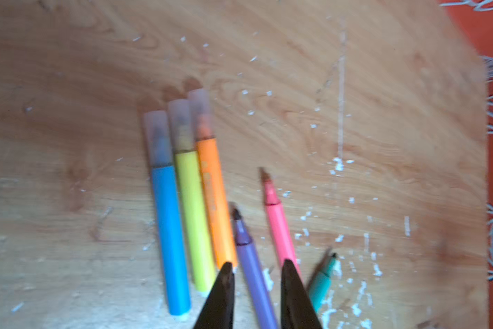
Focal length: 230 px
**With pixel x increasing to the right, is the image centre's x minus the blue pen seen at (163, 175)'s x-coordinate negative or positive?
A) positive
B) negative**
A)

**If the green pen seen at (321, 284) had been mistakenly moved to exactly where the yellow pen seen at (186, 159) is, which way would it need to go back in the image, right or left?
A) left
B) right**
B)

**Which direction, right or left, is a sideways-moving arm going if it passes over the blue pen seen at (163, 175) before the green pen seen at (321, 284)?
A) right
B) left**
A)

